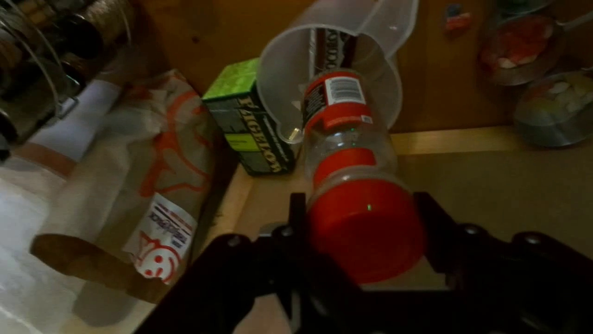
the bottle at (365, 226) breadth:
4.3 centimeters
